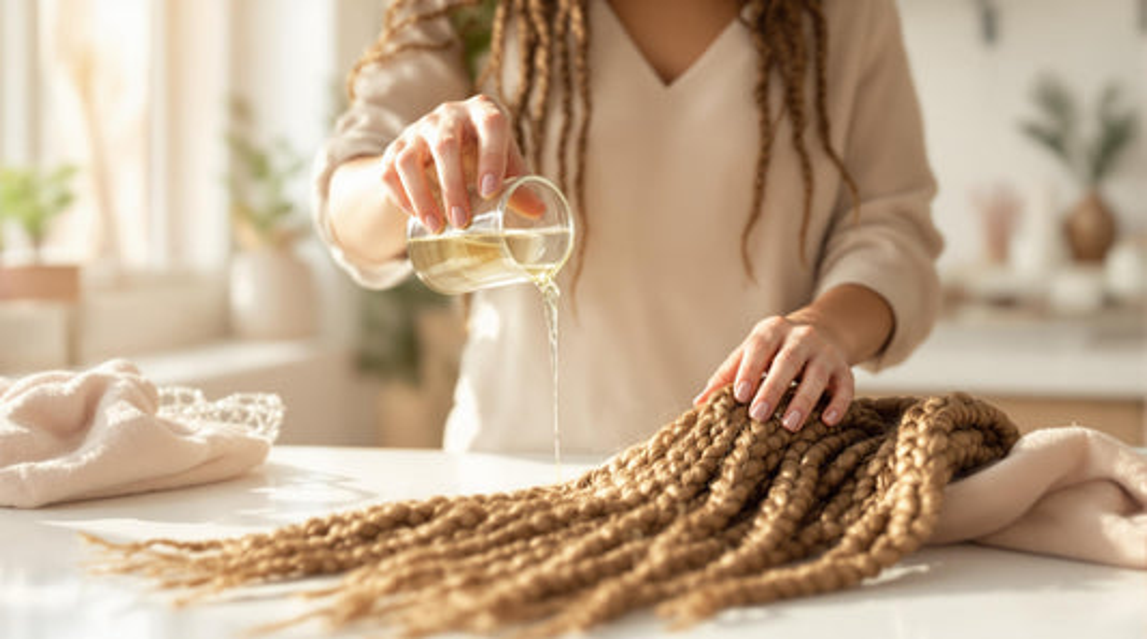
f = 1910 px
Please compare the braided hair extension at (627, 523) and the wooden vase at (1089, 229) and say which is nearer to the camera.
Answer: It looks like the braided hair extension is nearer.
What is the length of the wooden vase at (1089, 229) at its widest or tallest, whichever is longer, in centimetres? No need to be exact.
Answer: Looks like 10 cm.
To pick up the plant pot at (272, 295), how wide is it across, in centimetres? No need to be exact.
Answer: Roughly 14 cm.
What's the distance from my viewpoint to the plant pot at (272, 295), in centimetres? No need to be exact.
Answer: 275 cm.
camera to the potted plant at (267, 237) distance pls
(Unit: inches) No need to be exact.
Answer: Depth: 108 in.
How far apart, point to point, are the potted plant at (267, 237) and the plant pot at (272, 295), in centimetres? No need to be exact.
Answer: Straight line: 8 cm.
